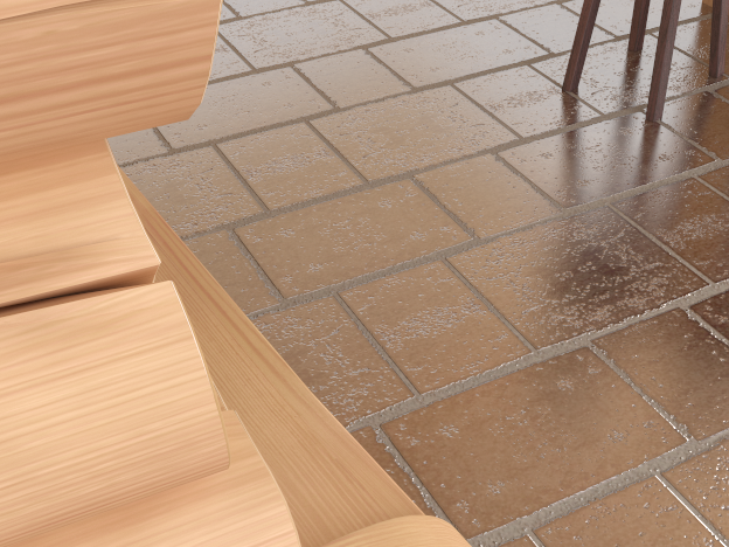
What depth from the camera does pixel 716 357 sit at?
2279mm

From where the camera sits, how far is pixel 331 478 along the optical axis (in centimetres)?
175

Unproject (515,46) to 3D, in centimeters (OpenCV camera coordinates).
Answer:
(52, -79, 360)

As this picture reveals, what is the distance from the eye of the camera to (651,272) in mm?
2533

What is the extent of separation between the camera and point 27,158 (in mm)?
710

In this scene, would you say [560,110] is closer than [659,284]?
No

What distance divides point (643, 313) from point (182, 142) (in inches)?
57.4

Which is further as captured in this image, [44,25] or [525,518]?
[525,518]

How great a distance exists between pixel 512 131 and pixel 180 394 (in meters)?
2.51

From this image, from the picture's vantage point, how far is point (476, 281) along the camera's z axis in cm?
252

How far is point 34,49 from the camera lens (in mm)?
533

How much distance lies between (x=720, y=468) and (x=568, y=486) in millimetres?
307

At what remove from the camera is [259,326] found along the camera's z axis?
239 centimetres

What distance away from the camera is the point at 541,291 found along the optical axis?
8.14ft

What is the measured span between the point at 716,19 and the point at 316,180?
4.59ft

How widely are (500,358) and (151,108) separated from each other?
173cm

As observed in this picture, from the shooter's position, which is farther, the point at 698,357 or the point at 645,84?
the point at 645,84

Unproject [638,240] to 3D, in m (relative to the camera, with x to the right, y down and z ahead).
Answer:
(0.70, -0.09, 2.65)

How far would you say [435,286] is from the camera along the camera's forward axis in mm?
2504

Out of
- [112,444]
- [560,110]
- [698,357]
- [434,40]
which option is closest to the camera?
[112,444]

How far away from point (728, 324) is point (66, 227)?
1.97 m

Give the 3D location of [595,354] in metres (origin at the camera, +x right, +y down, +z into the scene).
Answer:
(0.51, 0.18, 2.29)

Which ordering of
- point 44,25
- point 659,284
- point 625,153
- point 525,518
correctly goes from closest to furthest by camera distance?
1. point 44,25
2. point 525,518
3. point 659,284
4. point 625,153
